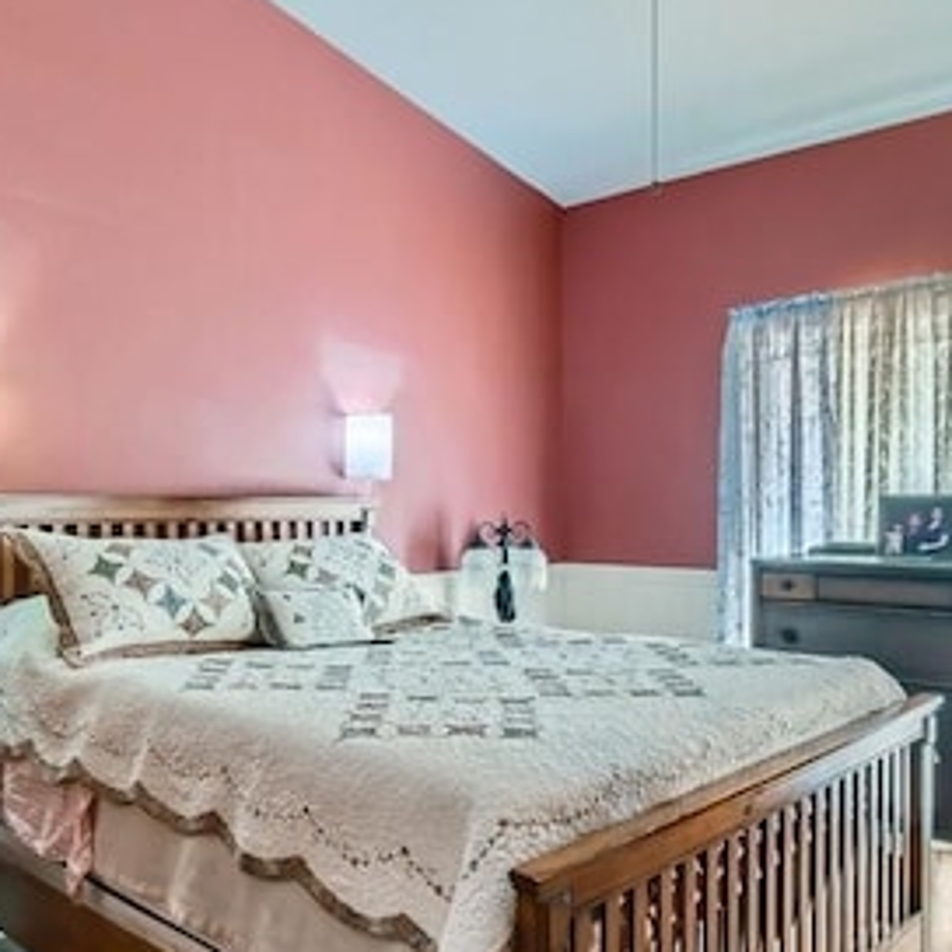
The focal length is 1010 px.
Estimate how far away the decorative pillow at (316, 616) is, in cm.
298.6
